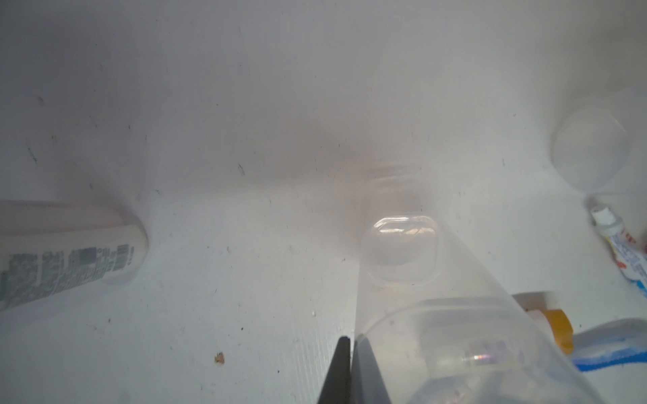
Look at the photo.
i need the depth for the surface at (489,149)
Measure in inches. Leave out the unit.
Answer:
7.8
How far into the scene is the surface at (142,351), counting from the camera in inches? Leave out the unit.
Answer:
8.2
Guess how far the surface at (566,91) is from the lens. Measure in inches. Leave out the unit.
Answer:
7.7
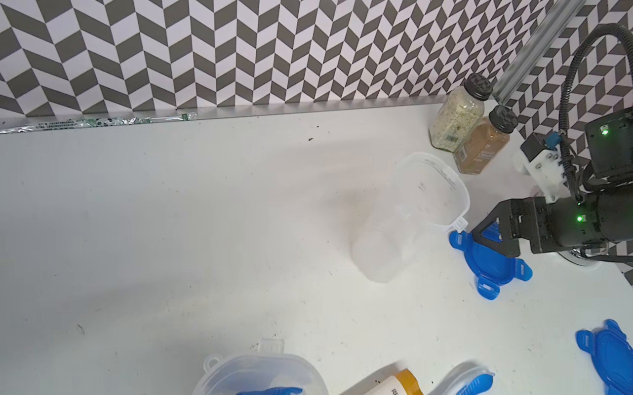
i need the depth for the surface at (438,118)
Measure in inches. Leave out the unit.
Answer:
21.3
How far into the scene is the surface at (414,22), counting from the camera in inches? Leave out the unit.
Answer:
20.5
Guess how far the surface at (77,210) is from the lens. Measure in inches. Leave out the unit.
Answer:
14.2
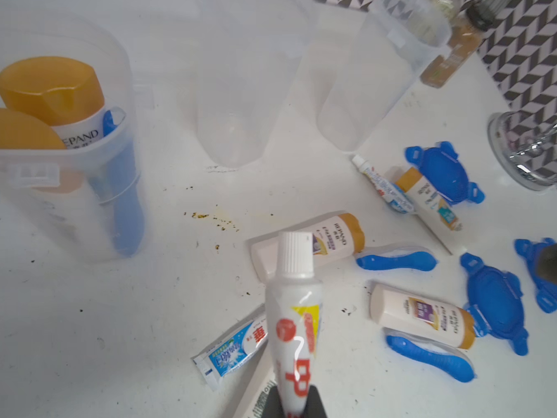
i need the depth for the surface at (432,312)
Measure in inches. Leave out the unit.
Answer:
10.8
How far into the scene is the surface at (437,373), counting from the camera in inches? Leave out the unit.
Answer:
10.8
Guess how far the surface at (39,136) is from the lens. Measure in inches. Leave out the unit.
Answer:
5.2
